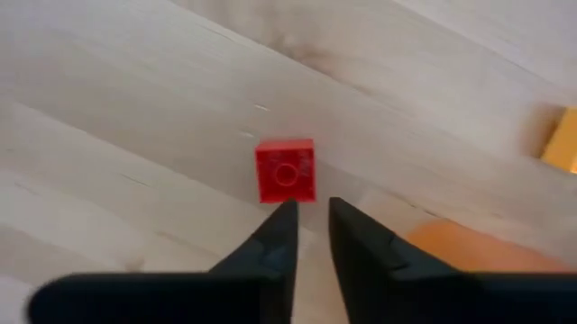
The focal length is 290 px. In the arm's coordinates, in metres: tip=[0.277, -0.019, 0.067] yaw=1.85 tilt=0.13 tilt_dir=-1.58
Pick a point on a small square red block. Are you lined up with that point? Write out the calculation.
Small square red block: pixel (285, 157)
Where the gripper would land: (322, 154)
Offset right in the picture ≈ -0.019 m
Offset up in the picture ≈ 0.006 m
Picture right, in the arm's axes = (cos(yaw), sin(yaw)) = (cos(1.85), sin(1.85)) = (-0.276, 0.961)
Picture up, in the arm's axes = (-sin(yaw), cos(yaw)) = (-0.961, -0.276)
Move = offset right × picture right + offset up × picture up = -0.019 × (-0.276, 0.961) + 0.006 × (-0.961, -0.276) = (-0.001, -0.020) m
New position = tip + move = (0.277, -0.019) + (-0.001, -0.020) = (0.276, -0.039) m
Distance to move = √((-0.001)² + (-0.020)²) = 0.02002 m
Lined up (within 0.02 m)? 0.02002 ≥ 0.02, so no
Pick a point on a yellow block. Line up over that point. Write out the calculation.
Yellow block: pixel (560, 156)
Where the gripper would land: (322, 154)
Offset right in the picture ≈ 0.125 m
Offset up in the picture ≈ 0.009 m
Picture right, in the arm's axes = (cos(yaw), sin(yaw)) = (cos(1.85), sin(1.85)) = (-0.276, 0.961)
Picture up, in the arm's axes = (-sin(yaw), cos(yaw)) = (-0.961, -0.276)
Move = offset right × picture right + offset up × picture up = 0.125 × (-0.276, 0.961) + 0.009 × (-0.961, -0.276) = (-0.043, 0.118) m
New position = tip + move = (0.277, -0.019) + (-0.043, 0.118) = (0.234, 0.099) m
Distance to move = √((-0.043)² + 0.118²) = 0.126 m
Lined up before moving (within 0.02 m)? 0.126 ≥ 0.02, so no
